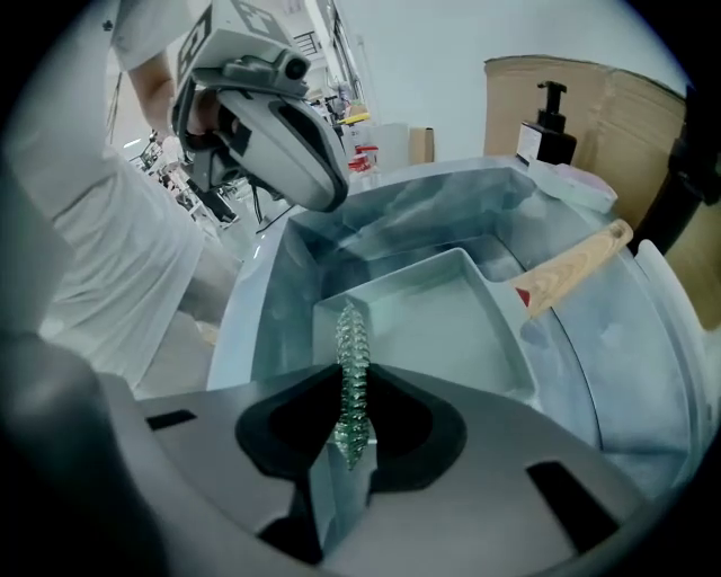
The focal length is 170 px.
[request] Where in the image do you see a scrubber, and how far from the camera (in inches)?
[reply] 352,337, 4 inches
